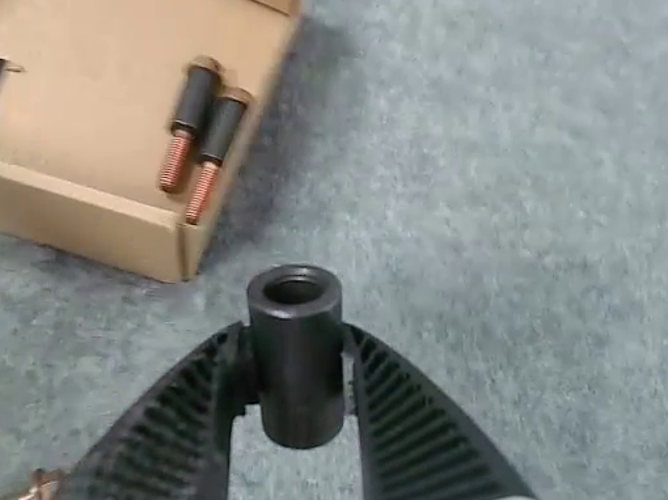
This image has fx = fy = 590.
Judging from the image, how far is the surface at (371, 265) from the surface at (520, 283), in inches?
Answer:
About 3.3 inches
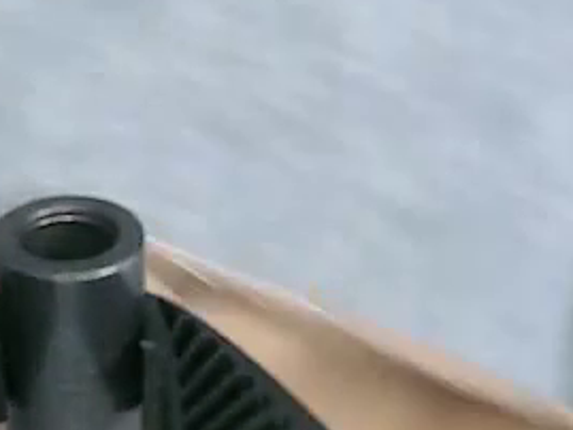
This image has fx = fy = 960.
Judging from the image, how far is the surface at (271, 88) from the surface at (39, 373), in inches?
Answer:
About 6.8 inches
